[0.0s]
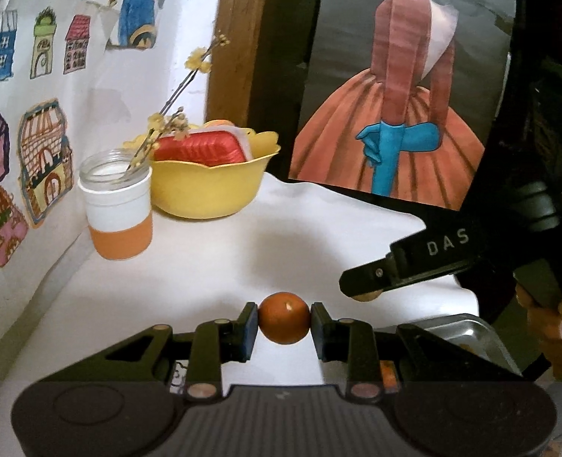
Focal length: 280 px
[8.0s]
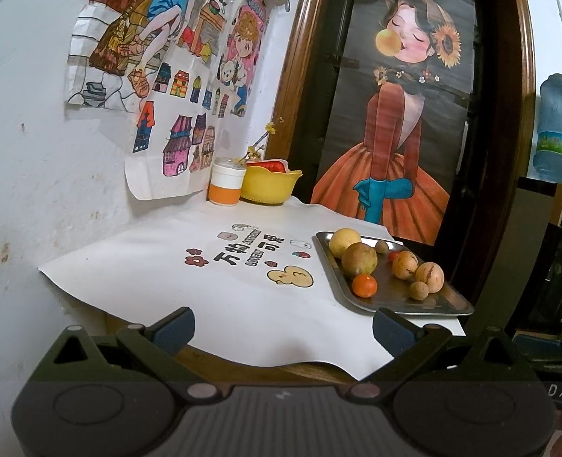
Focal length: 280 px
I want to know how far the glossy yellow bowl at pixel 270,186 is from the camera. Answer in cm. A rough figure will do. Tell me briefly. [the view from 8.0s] Close to 72 cm.
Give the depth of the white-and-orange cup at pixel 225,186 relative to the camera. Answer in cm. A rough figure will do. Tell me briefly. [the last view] Close to 65 cm.
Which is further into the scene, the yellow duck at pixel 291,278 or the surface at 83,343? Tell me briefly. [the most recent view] Looks like the yellow duck at pixel 291,278.
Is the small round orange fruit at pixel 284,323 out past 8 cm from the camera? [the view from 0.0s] Yes
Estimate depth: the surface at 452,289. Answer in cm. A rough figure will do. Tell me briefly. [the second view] 37 cm, roughly.
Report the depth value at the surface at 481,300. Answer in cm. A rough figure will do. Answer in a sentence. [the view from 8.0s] I'd estimate 83 cm.
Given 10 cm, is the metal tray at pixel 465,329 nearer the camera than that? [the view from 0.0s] No
